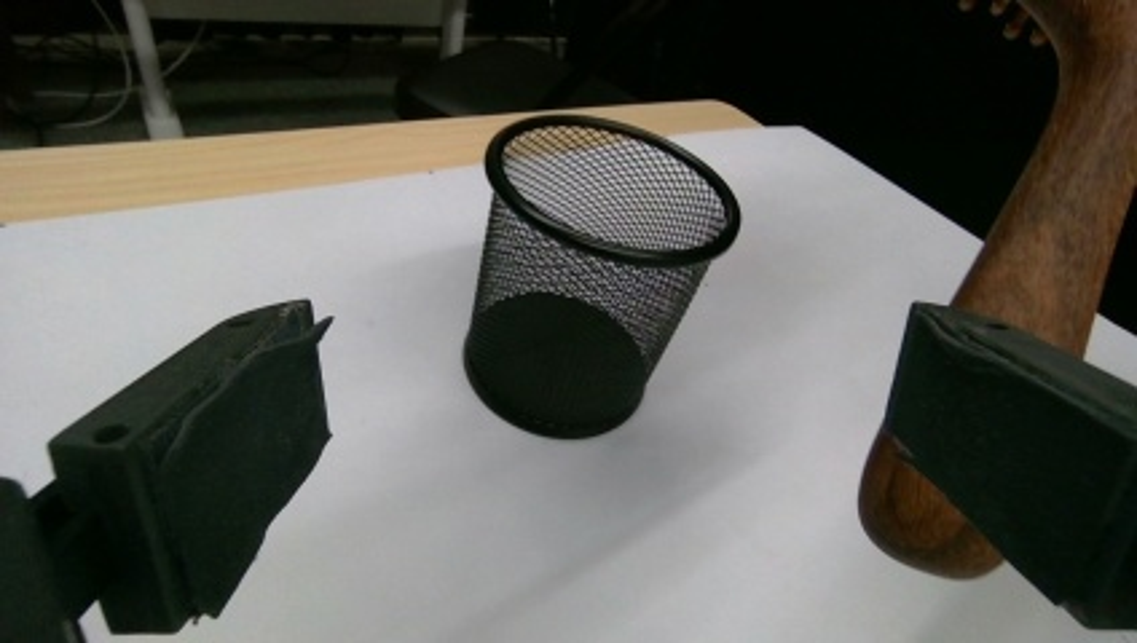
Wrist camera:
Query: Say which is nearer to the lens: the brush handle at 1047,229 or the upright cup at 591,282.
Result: the brush handle
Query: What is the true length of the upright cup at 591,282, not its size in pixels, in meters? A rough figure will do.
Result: 0.13 m
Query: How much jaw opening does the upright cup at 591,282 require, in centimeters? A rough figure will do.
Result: 8 cm
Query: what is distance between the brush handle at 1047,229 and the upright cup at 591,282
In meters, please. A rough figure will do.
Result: 0.11 m
